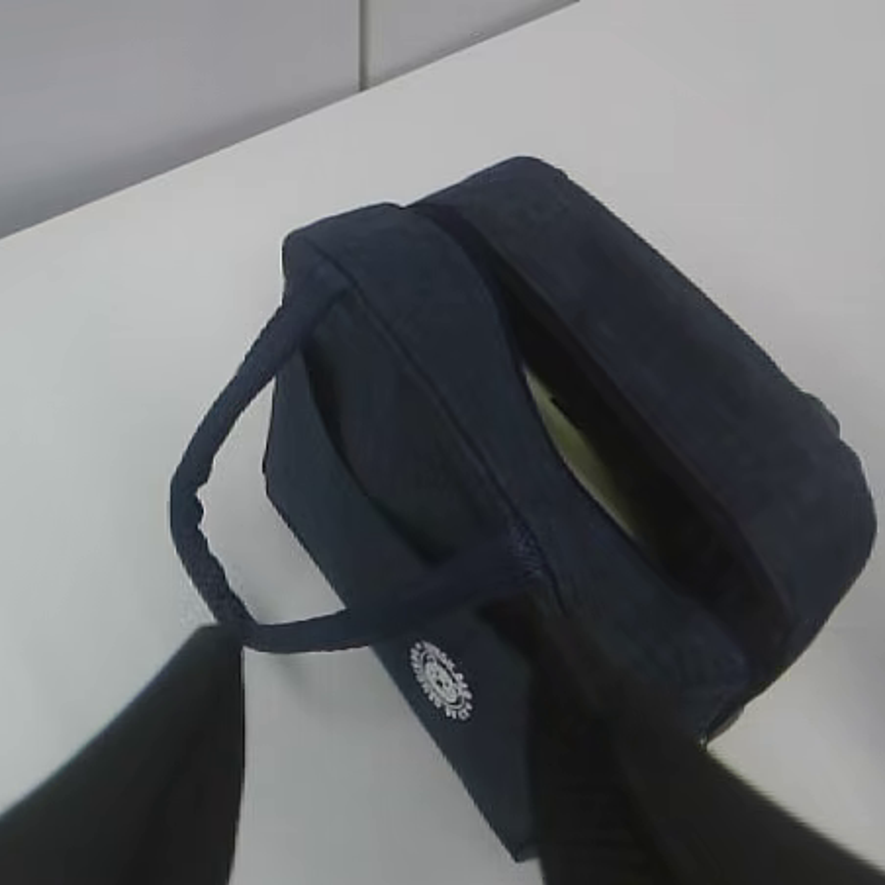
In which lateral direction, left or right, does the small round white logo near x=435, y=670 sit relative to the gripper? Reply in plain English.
For the small round white logo near x=435, y=670, it's right.
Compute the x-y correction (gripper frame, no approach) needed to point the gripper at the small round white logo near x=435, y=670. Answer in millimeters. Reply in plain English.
The in-plane displacement from the gripper axis to the small round white logo near x=435, y=670 amounts to 22 mm right and 142 mm down.
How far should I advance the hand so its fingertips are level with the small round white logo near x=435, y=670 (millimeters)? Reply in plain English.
It's 211 mm.
